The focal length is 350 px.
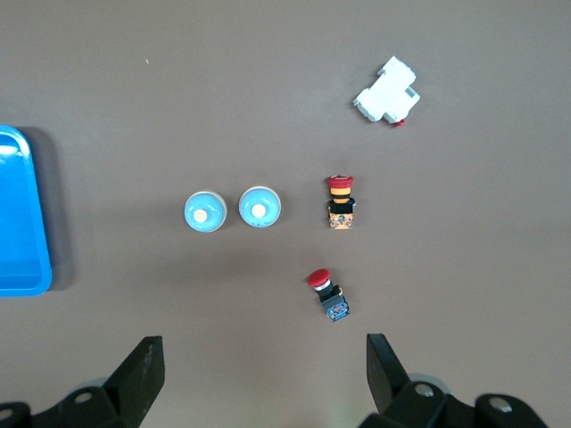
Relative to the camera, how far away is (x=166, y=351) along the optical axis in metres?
0.591

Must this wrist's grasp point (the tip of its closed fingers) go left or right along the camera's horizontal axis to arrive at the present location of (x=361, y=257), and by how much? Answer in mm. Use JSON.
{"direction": "right", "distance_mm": 129}

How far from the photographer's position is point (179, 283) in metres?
0.565

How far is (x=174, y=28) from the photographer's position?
48.7 centimetres

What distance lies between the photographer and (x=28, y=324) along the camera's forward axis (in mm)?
586

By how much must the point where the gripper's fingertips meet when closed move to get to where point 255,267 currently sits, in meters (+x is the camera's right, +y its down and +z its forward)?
(-0.041, 0.023, 0.393)

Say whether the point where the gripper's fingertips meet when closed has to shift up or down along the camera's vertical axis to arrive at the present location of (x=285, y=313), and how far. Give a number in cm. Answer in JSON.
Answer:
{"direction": "down", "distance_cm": 10.3}

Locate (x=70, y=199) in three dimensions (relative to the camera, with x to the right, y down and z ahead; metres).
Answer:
(-0.342, -0.026, 0.540)

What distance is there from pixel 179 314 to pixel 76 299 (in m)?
0.176

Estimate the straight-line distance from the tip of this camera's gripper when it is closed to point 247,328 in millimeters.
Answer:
439

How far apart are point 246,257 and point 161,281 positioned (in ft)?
0.482

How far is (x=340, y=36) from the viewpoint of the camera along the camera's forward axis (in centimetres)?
48.5

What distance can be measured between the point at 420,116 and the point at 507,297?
1.073ft

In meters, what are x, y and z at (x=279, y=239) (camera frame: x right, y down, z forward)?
(-0.012, 0.038, 0.547)

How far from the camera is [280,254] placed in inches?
21.74

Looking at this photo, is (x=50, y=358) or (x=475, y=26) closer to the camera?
(x=475, y=26)

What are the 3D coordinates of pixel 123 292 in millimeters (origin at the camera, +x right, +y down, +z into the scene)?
(-273, 129, 571)

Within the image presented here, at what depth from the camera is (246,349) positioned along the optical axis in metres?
0.587

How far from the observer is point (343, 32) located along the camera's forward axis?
0.484 meters

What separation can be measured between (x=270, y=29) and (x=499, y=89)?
0.339 m

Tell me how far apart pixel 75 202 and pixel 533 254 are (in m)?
0.729

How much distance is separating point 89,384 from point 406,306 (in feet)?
1.869

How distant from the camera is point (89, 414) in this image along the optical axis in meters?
0.096

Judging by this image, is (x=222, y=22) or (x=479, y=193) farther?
(x=479, y=193)

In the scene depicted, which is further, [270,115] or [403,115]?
[270,115]

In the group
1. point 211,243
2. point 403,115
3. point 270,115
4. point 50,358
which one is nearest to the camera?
point 403,115

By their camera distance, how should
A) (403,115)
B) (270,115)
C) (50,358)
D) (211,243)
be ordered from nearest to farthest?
(403,115) < (270,115) < (211,243) < (50,358)
